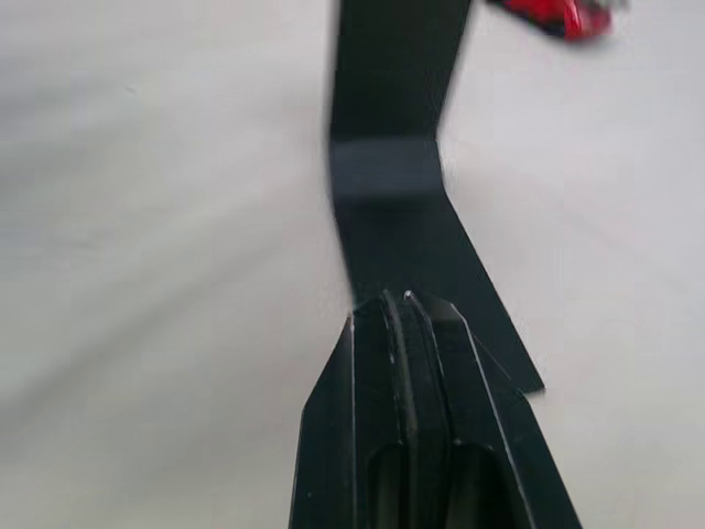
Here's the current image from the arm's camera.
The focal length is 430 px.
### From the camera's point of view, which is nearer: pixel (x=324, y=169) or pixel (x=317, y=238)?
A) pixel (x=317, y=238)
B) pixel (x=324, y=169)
A

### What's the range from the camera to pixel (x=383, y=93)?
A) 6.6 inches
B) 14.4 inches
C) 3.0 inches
A

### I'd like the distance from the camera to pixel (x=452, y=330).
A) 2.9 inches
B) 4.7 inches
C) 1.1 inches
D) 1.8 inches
A

